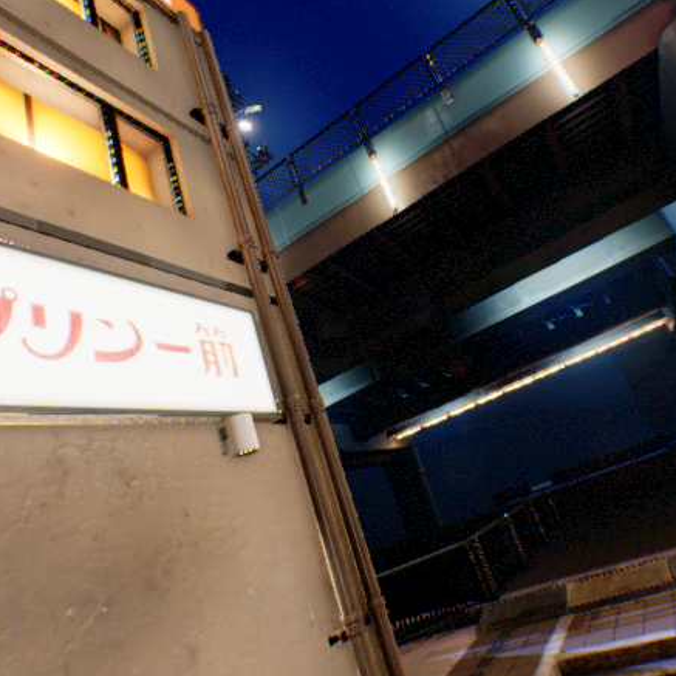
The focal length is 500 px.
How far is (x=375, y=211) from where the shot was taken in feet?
44.7

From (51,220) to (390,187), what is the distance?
9.88 meters

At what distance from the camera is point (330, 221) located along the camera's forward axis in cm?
1443

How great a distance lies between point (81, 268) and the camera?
15.8 ft

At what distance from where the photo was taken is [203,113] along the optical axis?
8.24 meters

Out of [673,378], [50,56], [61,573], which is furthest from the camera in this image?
[673,378]

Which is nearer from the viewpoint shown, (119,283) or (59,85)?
(119,283)

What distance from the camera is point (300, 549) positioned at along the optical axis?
5.87 metres

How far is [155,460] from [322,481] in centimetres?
210

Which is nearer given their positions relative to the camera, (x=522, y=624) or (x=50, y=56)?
(x=50, y=56)

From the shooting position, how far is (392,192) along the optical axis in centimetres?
1335

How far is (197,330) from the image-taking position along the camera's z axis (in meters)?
5.74

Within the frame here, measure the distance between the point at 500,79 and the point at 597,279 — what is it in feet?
33.8

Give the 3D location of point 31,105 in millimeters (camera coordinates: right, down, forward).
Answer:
(-3833, -2936, 6366)

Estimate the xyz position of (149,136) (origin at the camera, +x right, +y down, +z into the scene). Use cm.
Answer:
(-284, -306, 757)

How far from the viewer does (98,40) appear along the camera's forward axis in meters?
7.12

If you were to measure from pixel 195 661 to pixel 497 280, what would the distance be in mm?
14032

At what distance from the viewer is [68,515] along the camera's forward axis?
13.1 feet

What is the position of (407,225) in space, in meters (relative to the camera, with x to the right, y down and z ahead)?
(2.09, -3.38, 14.44)

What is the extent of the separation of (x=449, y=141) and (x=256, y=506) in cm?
1069

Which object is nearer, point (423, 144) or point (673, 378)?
point (423, 144)

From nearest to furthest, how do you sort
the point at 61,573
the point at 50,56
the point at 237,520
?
1. the point at 61,573
2. the point at 237,520
3. the point at 50,56

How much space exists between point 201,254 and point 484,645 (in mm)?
7170
